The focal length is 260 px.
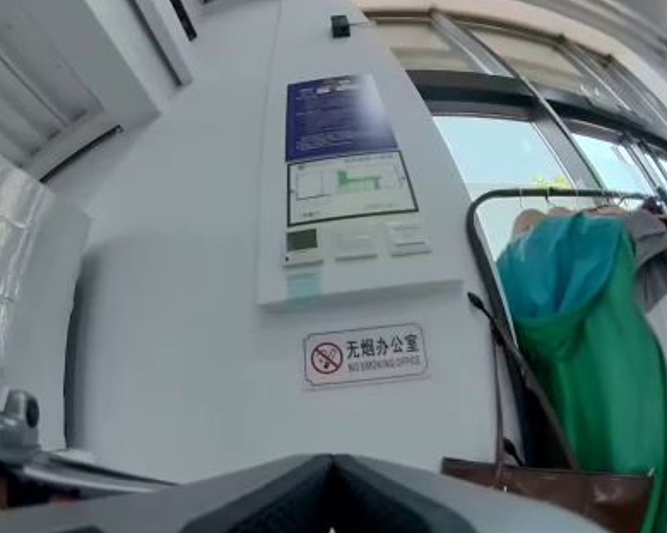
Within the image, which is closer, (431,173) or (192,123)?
(431,173)

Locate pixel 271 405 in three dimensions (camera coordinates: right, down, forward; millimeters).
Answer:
(-125, 271, 450)

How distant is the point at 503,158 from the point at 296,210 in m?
1.22

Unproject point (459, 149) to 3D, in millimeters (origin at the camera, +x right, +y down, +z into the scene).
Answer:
(623, -613, 1239)

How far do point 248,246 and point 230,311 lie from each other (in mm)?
166

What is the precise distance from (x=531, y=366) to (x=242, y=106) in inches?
47.47

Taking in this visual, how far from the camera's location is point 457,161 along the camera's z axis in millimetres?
1192

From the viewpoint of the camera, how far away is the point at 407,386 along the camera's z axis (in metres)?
0.44

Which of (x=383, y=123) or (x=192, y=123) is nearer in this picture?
(x=383, y=123)

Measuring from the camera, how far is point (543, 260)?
435mm

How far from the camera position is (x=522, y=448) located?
324 millimetres

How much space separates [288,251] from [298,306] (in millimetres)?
117

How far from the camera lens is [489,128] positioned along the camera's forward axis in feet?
4.36

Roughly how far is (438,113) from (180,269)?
4.953 ft

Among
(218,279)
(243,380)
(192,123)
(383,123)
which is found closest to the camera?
(243,380)

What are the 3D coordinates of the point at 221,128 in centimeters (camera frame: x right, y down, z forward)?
(-39.2, -51.0, 87.7)

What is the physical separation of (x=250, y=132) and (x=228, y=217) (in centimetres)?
36.0

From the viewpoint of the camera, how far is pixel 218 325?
540 millimetres

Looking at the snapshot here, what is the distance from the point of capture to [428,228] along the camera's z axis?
551 mm

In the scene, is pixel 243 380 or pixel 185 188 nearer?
pixel 243 380

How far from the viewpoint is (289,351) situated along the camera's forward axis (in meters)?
0.50

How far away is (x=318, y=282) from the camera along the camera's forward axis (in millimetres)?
514

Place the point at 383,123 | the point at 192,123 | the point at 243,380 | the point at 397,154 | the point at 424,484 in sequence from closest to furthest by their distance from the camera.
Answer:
1. the point at 424,484
2. the point at 243,380
3. the point at 397,154
4. the point at 383,123
5. the point at 192,123
